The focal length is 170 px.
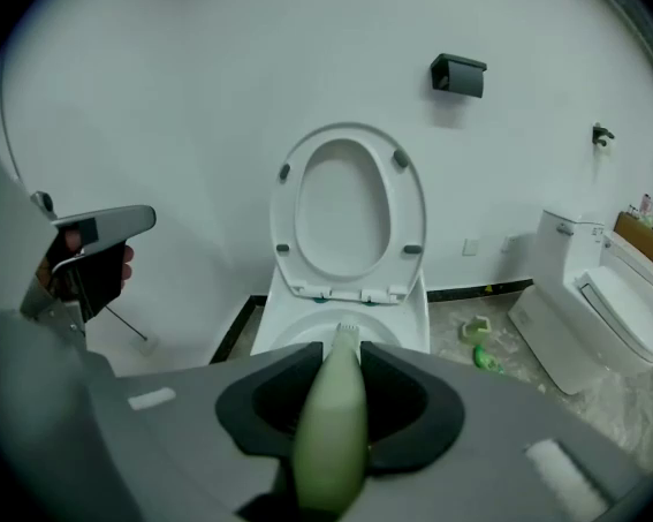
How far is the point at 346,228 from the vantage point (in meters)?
0.388

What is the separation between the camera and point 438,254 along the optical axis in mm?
702

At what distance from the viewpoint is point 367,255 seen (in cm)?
38.5

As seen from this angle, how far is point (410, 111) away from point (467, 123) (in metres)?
0.224

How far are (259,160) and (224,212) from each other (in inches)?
12.60

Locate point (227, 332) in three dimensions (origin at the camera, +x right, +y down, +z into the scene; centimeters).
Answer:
(-51.0, 36.4, 80.2)

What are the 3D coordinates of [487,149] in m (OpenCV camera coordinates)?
(0.613, -0.434, 0.431)

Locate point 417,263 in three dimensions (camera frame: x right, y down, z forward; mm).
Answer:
(194, 6, 340)

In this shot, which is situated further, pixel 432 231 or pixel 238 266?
pixel 238 266

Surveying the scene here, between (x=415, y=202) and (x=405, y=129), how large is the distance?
1.321 ft

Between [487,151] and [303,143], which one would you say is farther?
[487,151]

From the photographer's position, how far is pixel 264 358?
81 millimetres

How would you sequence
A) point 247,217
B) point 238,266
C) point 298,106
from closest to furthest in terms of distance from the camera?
point 298,106, point 247,217, point 238,266

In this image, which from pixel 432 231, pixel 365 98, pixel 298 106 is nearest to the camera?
pixel 365 98

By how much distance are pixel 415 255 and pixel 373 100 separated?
55.5 centimetres

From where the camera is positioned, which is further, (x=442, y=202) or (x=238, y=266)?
(x=238, y=266)

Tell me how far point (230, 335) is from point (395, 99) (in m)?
1.244

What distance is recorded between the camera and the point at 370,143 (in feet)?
0.974

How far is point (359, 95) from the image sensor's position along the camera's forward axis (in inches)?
17.67

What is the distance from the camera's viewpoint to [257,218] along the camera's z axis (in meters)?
0.760

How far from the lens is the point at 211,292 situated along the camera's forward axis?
0.768 metres

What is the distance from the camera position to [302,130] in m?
0.547

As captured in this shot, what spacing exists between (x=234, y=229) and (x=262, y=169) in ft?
1.099
